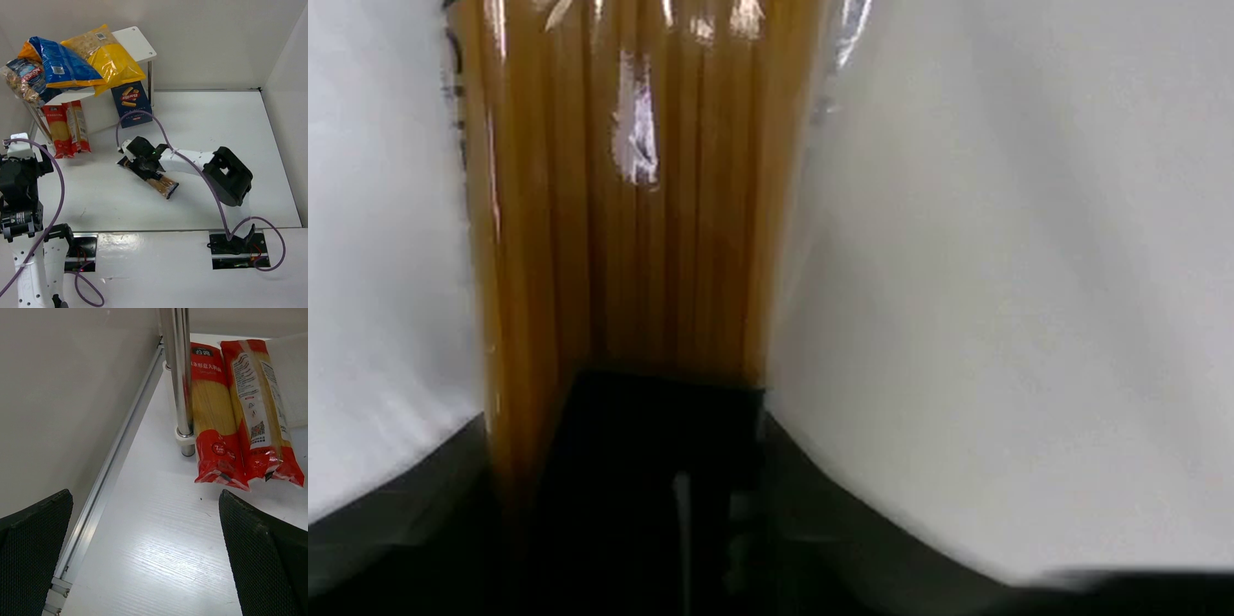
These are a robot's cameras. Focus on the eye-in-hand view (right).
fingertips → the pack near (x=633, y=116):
6.6 centimeters
